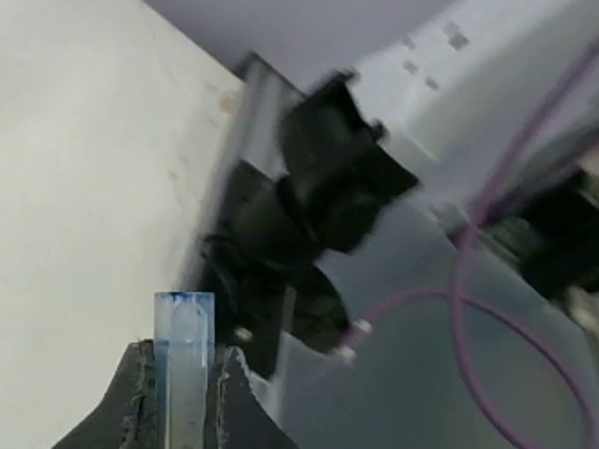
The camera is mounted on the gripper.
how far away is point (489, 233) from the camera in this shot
91.7 cm.

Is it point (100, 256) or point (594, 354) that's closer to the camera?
Point (100, 256).

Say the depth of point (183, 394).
11.3 cm.

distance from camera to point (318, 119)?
42.1 cm.

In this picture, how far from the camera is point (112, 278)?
42.1 cm.

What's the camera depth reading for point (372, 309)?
61.1 cm.

